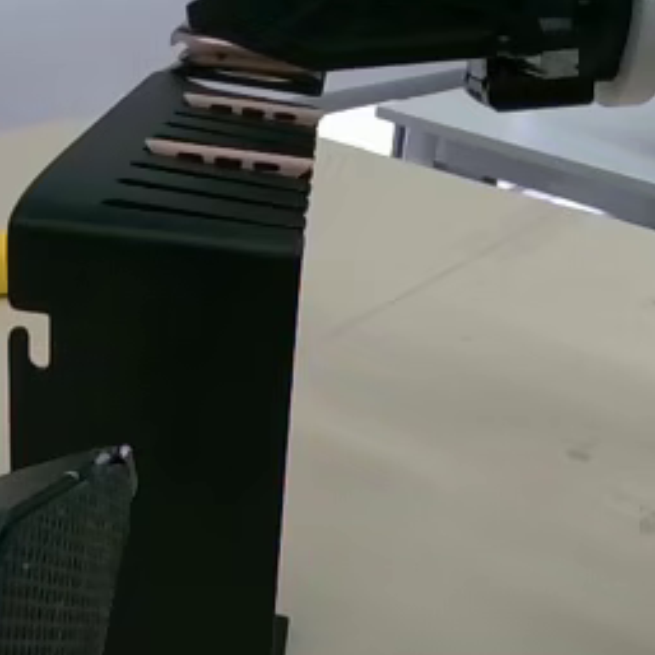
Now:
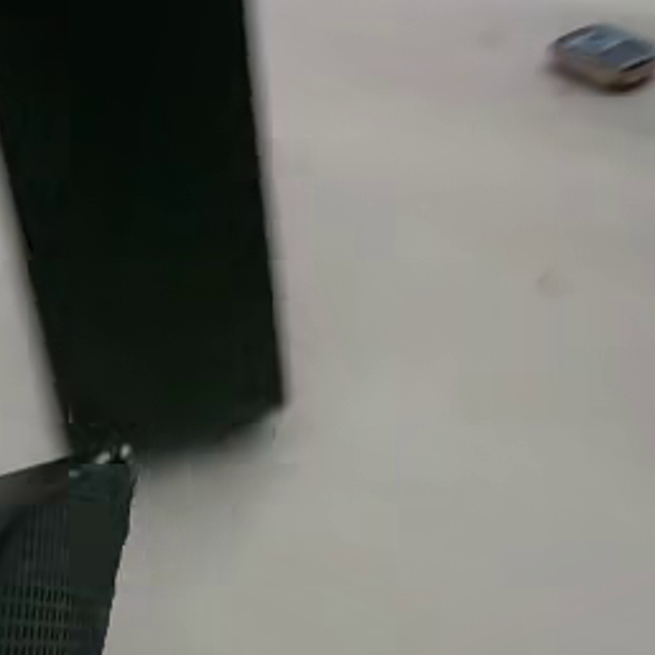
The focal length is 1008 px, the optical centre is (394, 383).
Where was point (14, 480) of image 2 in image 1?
on the gripper
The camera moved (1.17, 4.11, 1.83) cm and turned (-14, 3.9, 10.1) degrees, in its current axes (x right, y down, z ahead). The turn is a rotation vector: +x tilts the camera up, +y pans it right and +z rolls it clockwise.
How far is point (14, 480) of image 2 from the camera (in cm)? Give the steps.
Same point in image 1: it moves with the camera, so can't triangulate
Estimated depth ≈ 8.7 cm
